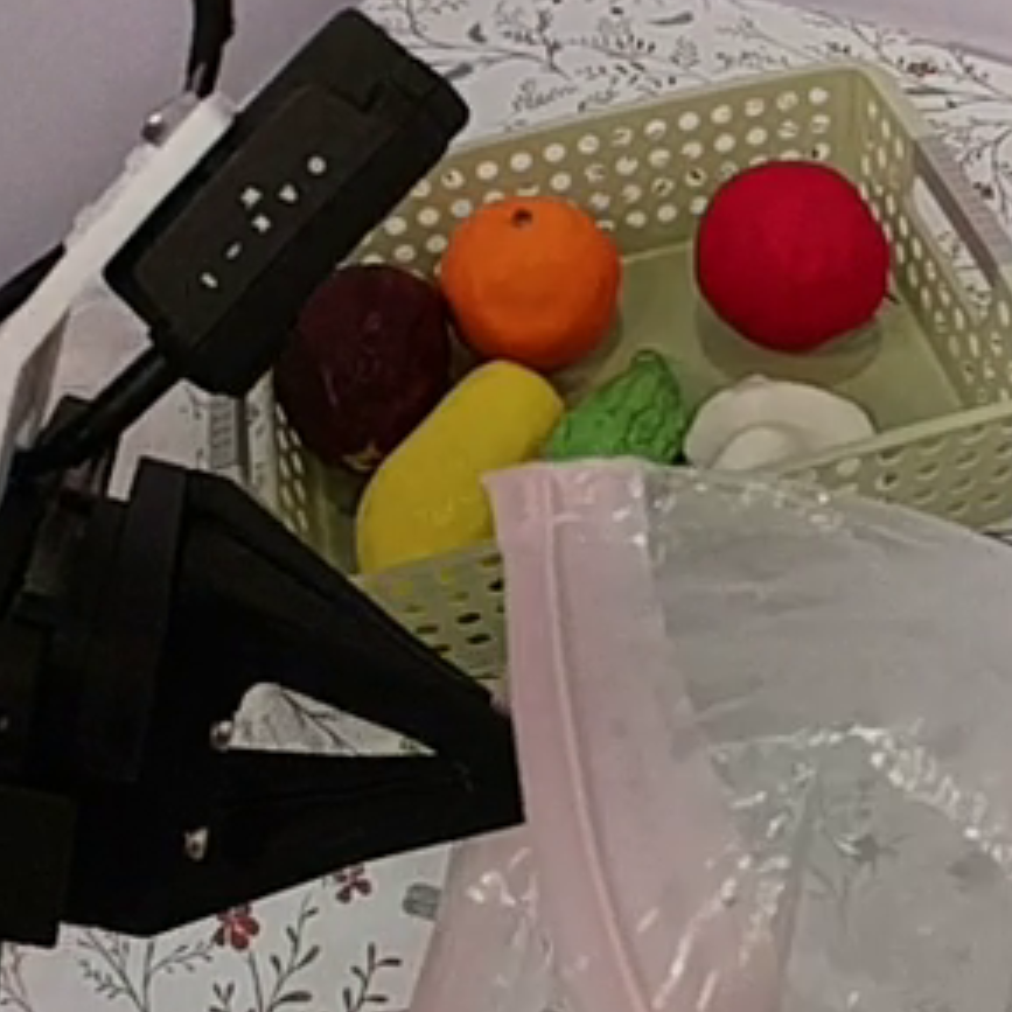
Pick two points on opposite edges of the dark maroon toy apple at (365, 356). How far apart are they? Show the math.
True span ≈ 7.8 cm
Opposite edges: (295, 427), (434, 288)
Span in the image = √((434 - 295)² + (427 - 288)²) = 197 px
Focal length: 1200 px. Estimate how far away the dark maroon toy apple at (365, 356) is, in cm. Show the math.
Depth = focal length × true span / span in the image = 1200 × 7.8 / 197 = 47.5 cm
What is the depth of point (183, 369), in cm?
14.9
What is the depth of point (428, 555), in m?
0.376
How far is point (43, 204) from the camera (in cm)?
62.9
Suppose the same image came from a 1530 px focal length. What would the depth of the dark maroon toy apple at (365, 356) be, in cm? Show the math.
Depth = focal length × true span / span in the image = 1530 × 7.8 / 197 = 60.6 cm
